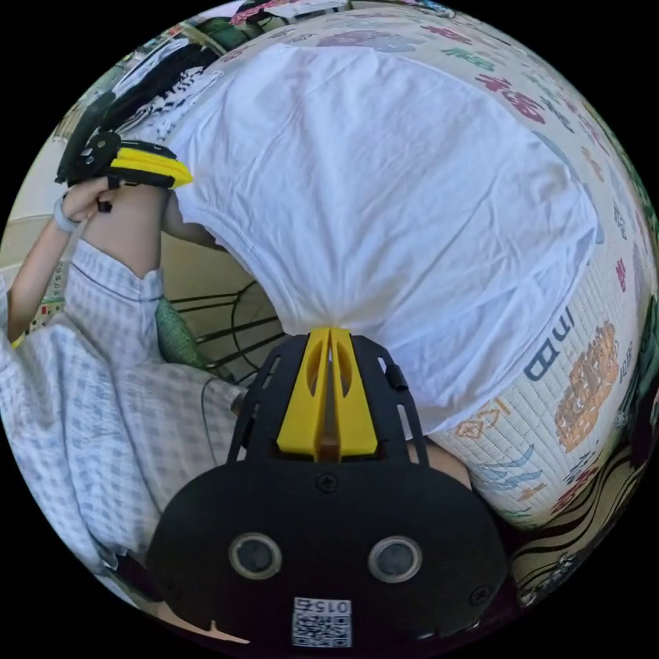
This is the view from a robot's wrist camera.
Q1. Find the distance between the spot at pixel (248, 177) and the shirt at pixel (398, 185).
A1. 15.8 cm

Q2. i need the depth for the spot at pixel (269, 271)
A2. 18.7 cm

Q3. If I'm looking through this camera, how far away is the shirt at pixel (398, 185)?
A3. 11.8 cm

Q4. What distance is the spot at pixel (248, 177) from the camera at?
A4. 15.9 cm

